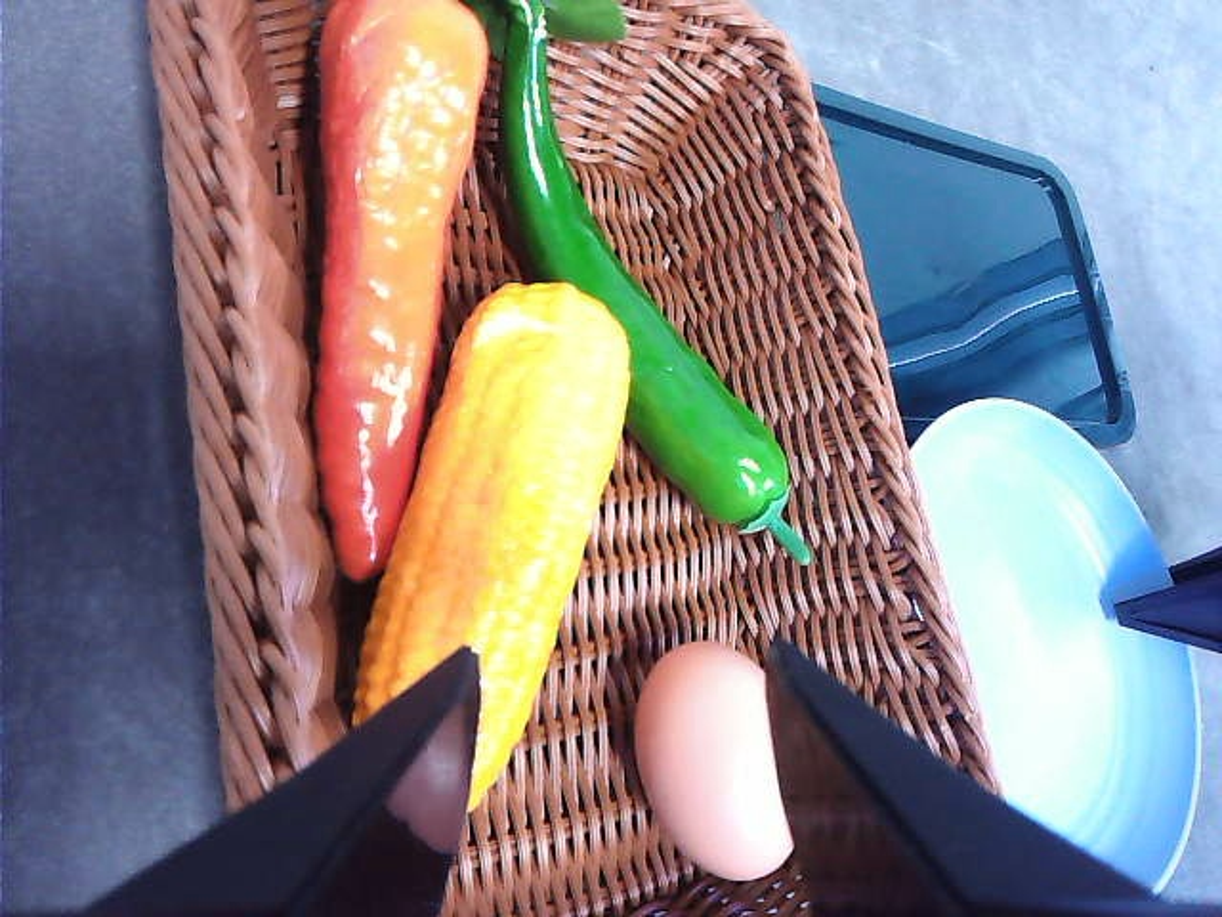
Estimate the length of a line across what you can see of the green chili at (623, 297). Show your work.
Actual size ~ 14.8 cm
Opposite edges: (502, 69), (749, 531)
Size in the image = sqrt((749 - 502)**2 + (531 - 69)**2) = 524 px
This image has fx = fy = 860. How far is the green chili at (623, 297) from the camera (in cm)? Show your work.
Depth = focal length * actual size / size in the image = 860 * 14.8 / 524 = 24.3 cm
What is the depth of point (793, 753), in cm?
10.9
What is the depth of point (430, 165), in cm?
20.9
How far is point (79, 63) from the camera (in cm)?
22.9
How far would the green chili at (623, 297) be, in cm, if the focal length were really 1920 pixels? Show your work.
Depth = focal length * actual size / size in the image = 1920 * 14.8 / 524 = 54.2 cm
